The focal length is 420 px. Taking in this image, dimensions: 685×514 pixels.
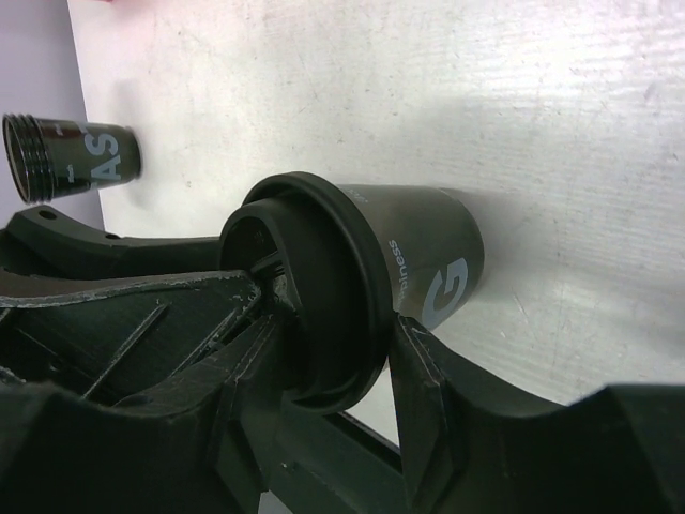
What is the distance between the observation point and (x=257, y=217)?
5.74 inches

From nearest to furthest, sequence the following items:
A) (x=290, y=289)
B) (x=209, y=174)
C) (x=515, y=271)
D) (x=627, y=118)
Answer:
(x=290, y=289)
(x=627, y=118)
(x=515, y=271)
(x=209, y=174)

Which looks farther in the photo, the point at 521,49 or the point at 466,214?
the point at 466,214

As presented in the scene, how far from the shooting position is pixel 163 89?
402mm

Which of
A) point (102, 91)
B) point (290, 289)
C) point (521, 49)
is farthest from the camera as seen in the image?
point (102, 91)

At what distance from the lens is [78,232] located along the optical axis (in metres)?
0.20

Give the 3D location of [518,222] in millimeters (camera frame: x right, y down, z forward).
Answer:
(80, -15, 189)

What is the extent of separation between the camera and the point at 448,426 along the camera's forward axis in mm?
76

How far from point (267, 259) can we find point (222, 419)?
0.09 metres

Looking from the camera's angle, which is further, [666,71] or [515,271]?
[515,271]

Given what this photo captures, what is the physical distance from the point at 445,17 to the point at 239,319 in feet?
0.53

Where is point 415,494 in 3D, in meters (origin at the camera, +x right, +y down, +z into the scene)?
(0.017, 0.055, 0.096)

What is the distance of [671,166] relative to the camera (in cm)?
14.6

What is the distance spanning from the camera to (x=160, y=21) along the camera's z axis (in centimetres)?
37.9

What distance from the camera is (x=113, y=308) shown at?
153 mm

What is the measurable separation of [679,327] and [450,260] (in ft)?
0.28

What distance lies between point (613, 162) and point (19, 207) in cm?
69.7

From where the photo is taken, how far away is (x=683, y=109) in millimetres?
141

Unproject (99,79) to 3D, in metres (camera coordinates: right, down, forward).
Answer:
(-0.299, -0.218, 0.516)

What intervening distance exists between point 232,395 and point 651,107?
0.545 ft

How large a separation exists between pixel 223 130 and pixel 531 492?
1.125ft

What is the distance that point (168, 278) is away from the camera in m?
0.15

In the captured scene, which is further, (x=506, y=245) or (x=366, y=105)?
(x=366, y=105)
